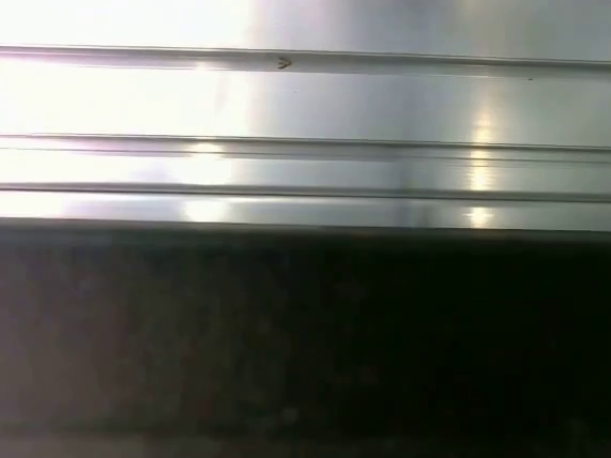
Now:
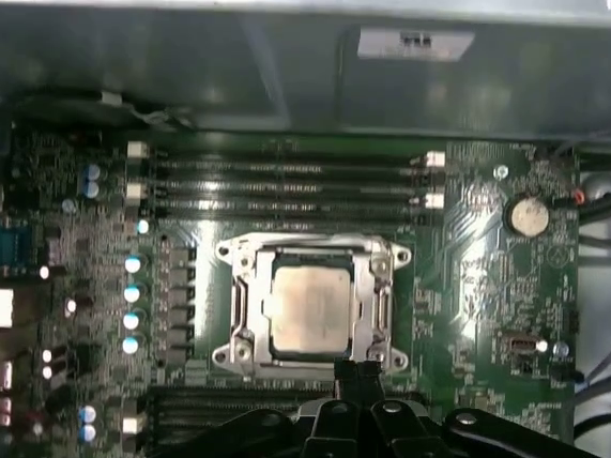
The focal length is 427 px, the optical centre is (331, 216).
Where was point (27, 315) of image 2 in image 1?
out of view
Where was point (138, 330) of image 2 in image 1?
out of view
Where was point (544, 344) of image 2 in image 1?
out of view
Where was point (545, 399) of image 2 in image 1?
out of view
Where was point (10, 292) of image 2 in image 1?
out of view
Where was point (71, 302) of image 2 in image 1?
out of view
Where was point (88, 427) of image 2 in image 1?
out of view
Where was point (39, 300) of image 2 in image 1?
out of view
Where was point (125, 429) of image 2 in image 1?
out of view
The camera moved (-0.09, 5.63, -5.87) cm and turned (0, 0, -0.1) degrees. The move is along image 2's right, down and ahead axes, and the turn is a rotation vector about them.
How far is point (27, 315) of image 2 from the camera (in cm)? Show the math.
Same point in image 1: out of view, so can't triangulate
Depth ≈ 20.3 cm
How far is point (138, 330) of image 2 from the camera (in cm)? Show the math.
Same point in image 1: out of view, so can't triangulate
Depth ≈ 22.1 cm
